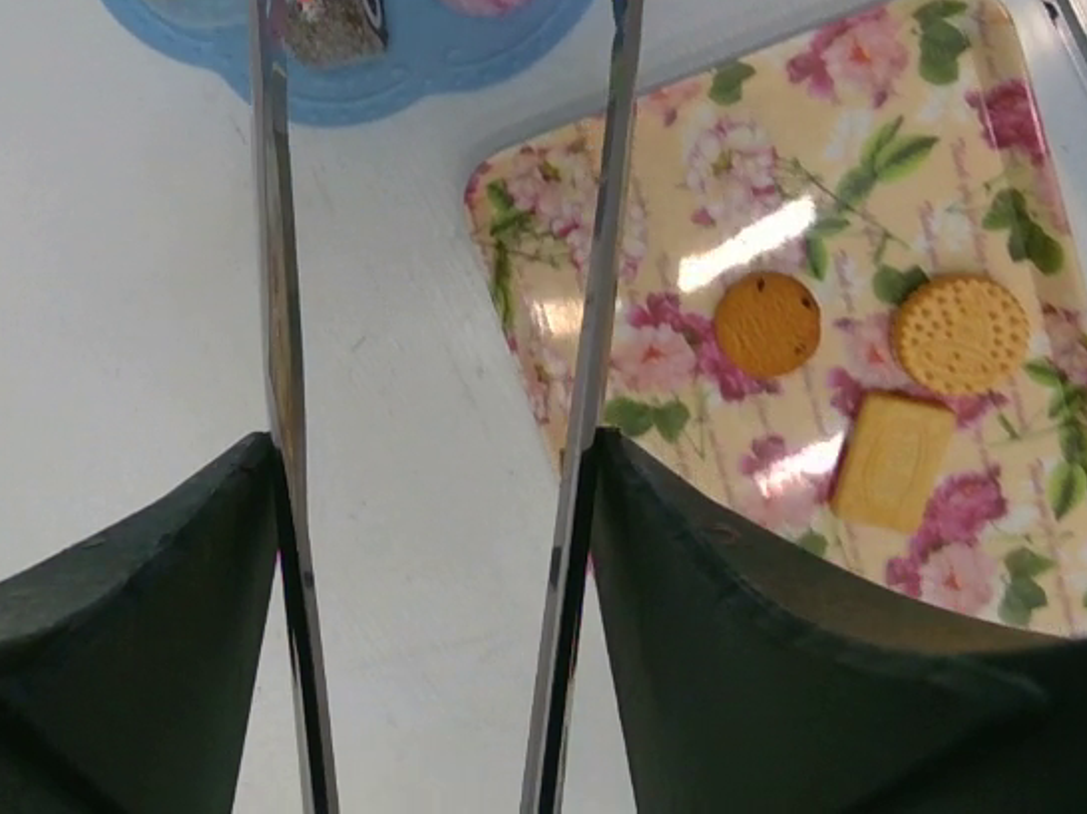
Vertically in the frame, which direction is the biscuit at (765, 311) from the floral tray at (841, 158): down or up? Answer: down
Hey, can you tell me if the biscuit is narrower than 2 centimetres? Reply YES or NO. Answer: NO.
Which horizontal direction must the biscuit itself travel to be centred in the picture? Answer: left
